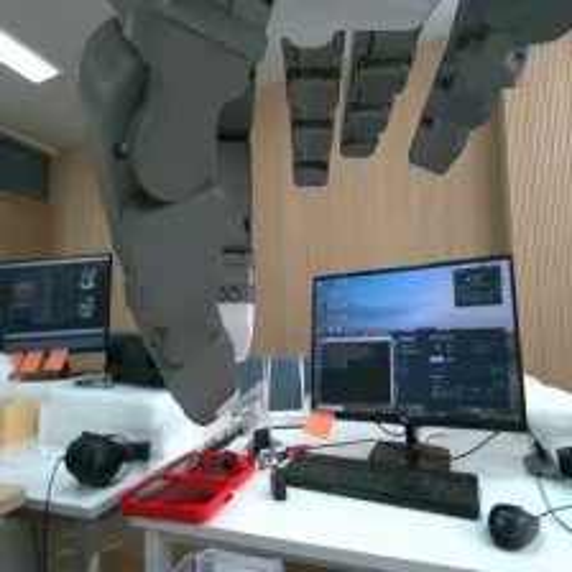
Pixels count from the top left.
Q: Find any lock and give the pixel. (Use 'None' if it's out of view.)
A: None
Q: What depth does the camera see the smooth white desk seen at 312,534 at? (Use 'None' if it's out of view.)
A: 0.620 m.
